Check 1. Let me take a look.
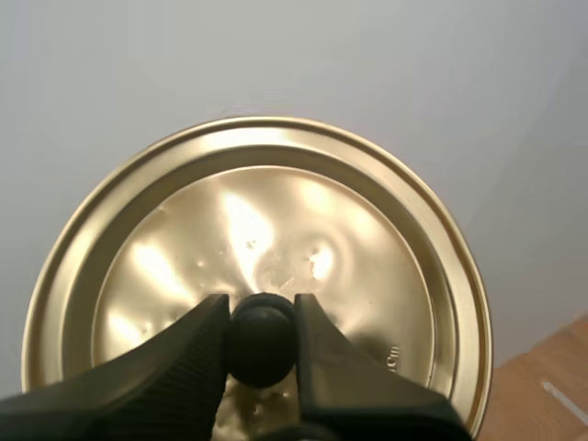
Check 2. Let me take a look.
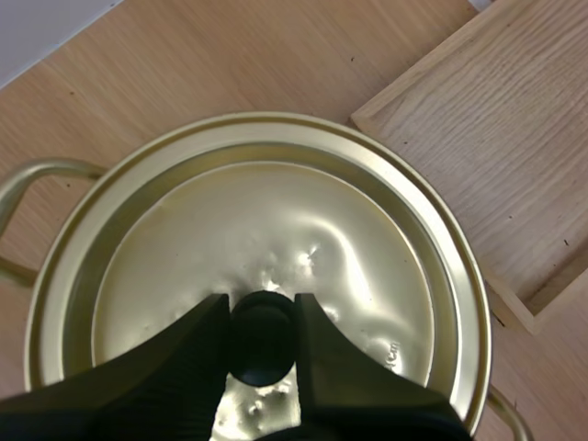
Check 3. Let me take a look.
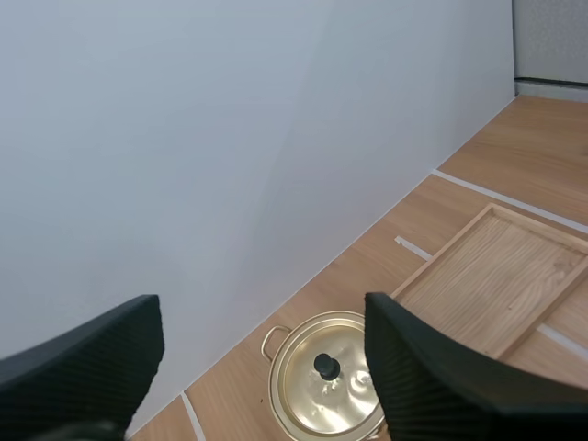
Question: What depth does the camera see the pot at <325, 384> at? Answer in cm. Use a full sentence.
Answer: Seen from the camera, the pot at <325, 384> lies at a depth of 43.0 centimetres.

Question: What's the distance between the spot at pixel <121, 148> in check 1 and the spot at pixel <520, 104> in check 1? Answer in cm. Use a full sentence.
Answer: The distance of the spot at pixel <121, 148> in check 1 from the spot at pixel <520, 104> in check 1 is about 44.7 centimetres.

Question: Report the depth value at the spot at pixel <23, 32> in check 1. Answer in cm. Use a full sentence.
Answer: The spot at pixel <23, 32> in check 1 sits 25.8 centimetres from the camera.

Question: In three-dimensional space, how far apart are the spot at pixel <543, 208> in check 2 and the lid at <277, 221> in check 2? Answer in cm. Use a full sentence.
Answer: In the real scene, the spot at pixel <543, 208> in check 2 and the lid at <277, 221> in check 2 are separated by 17.7 centimetres, point to point.

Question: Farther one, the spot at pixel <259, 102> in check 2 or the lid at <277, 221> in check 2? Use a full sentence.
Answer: Of the spot at pixel <259, 102> in check 2 and the lid at <277, 221> in check 2, the one sitting further away is the spot at pixel <259, 102> in check 2.

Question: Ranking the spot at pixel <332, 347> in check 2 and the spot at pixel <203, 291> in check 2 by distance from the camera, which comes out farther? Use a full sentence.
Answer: Given the spot at pixel <332, 347> in check 2 and the spot at pixel <203, 291> in check 2, the farther one from the lens is the spot at pixel <203, 291> in check 2.

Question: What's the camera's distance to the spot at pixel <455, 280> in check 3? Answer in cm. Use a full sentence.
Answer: The spot at pixel <455, 280> in check 3 has a depth from the camera of 52.5 centimetres.

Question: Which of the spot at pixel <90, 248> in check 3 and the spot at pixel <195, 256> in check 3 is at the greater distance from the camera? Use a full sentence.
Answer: Seen from the camera, of the spot at pixel <90, 248> in check 3 and the spot at pixel <195, 256> in check 3 the further one is the spot at pixel <195, 256> in check 3.

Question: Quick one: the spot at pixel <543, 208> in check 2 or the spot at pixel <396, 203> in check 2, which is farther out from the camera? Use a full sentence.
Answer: Between the spot at pixel <396, 203> in check 2 and the spot at pixel <543, 208> in check 2, the more distant from the lens is the spot at pixel <543, 208> in check 2.

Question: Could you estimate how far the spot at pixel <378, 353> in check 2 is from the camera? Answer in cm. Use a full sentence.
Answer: The depth at the spot at pixel <378, 353> in check 2 is 14.2 centimetres.

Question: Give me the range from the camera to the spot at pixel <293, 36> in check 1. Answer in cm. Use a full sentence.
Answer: Seen from the camera, the spot at pixel <293, 36> in check 1 lies at a depth of 31.7 centimetres.

